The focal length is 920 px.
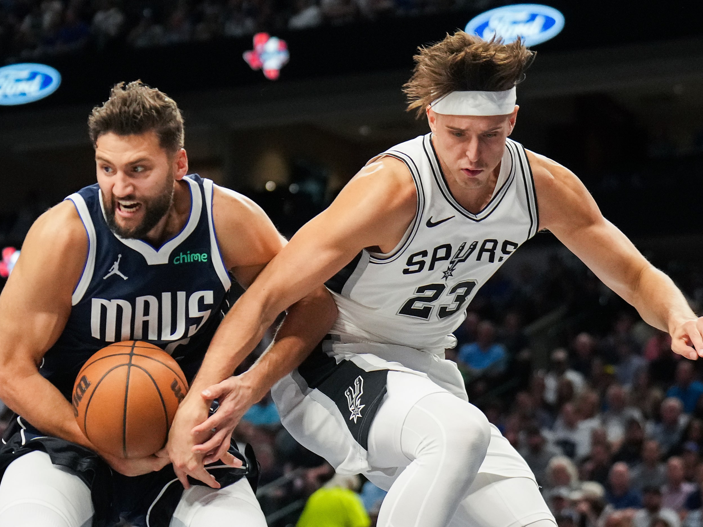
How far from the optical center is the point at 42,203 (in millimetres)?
19905

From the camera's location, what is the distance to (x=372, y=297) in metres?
3.54

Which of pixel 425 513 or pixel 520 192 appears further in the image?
pixel 520 192

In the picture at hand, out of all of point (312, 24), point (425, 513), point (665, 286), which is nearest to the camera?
point (425, 513)

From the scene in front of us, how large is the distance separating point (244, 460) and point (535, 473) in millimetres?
6262

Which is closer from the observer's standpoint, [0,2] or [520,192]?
[520,192]

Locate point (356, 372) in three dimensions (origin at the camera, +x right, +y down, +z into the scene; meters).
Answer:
(0.02, 0.41, 3.48)

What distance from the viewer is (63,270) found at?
3314 millimetres

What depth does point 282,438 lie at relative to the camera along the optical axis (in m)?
9.95

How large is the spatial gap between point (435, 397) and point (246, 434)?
23.0 ft

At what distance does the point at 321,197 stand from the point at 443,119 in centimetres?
1437

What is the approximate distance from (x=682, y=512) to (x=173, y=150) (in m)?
6.18

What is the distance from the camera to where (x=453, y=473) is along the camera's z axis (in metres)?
2.99

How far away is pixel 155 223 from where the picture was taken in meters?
3.38

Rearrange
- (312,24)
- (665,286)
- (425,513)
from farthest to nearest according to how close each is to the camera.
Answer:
(312,24) > (665,286) > (425,513)

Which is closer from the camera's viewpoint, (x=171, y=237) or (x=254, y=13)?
(x=171, y=237)

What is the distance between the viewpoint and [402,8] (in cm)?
1477

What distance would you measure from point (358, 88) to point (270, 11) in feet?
6.77

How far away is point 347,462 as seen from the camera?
3.47 metres

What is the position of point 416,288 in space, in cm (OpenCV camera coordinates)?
(25, 10, 350)

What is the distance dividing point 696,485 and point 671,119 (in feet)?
42.9

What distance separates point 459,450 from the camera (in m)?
3.00

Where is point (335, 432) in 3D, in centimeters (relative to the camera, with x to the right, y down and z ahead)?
(-6, 64, 350)
